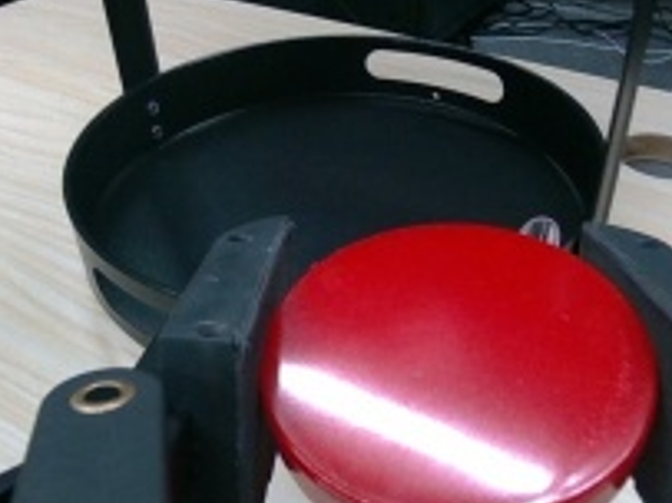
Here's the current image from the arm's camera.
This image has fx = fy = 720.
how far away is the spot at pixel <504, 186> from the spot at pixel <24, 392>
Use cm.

24.2 cm

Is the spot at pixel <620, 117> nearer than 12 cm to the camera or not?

no

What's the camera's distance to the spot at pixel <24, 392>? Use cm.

28.0 cm

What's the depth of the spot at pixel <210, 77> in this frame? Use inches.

16.7 in

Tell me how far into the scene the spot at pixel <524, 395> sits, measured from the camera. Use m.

0.071 m

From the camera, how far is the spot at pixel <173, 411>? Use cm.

7.2 cm

